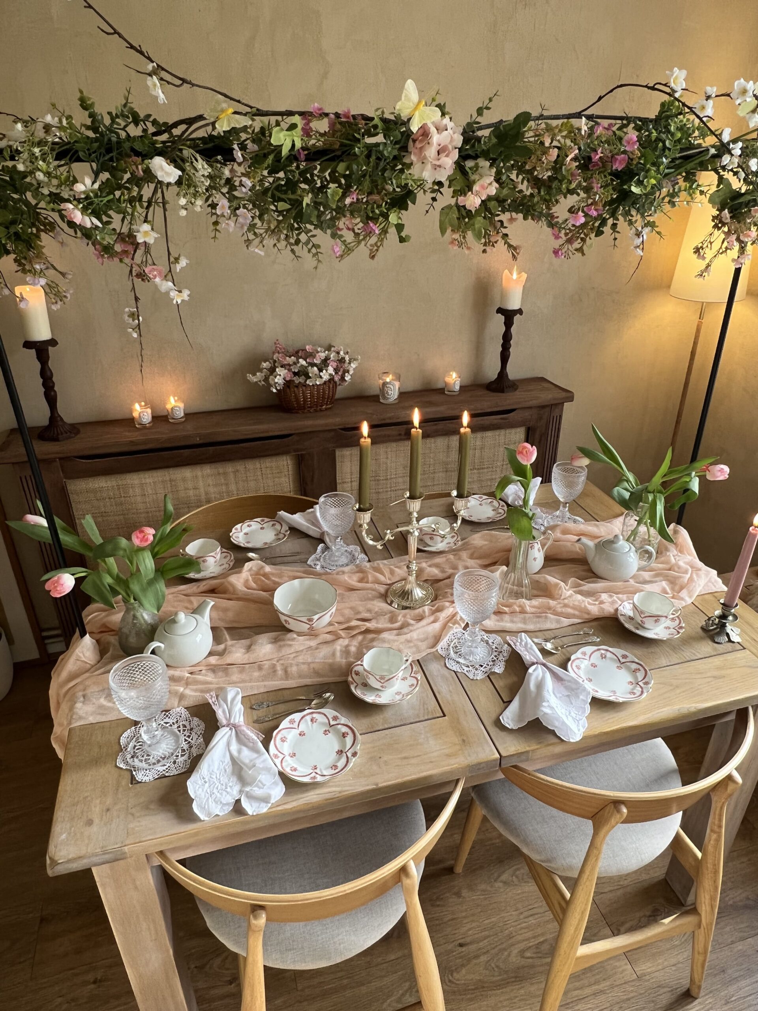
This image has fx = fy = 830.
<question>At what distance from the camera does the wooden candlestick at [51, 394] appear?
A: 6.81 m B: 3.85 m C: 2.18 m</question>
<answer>C</answer>
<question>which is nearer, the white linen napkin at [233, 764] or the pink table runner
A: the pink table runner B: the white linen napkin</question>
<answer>B</answer>
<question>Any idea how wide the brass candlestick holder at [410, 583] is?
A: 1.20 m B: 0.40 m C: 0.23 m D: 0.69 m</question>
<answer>C</answer>
